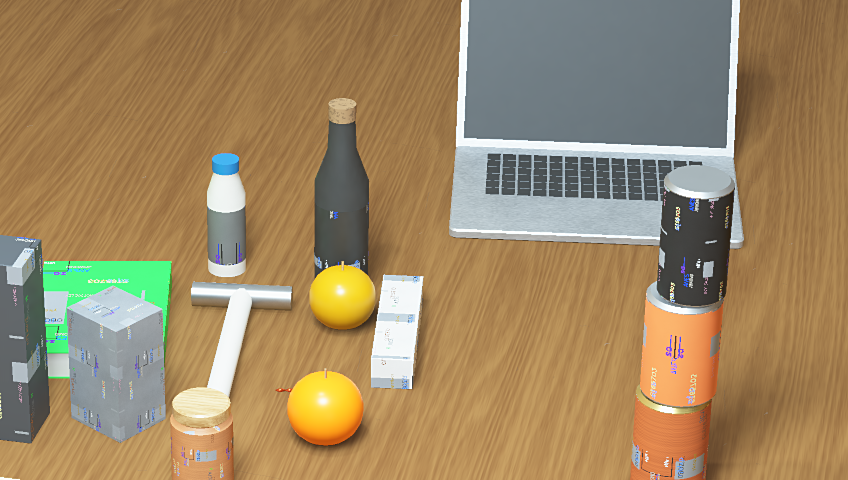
Q1. what depth is the surface at (661, 177) at
A1. 324 cm

Q2. nearer the camera? the can located at (680, 352) or the bottle located at (226, 218)
A2. The can

Q3. Measure the straight-line distance from the box located at (116, 363) to the hammer located at (236, 320).
A3. 25 cm

